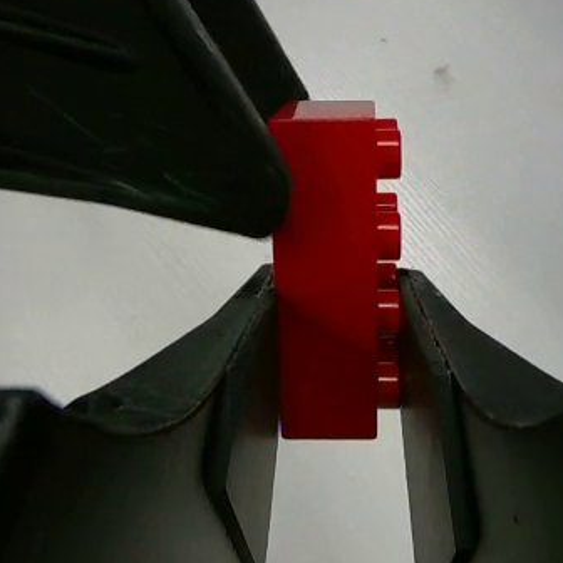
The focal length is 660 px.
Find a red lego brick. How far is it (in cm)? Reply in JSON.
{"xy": [335, 242], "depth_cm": 11.9}
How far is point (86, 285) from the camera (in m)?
0.43
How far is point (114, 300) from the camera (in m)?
0.42
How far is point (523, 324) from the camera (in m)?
0.40
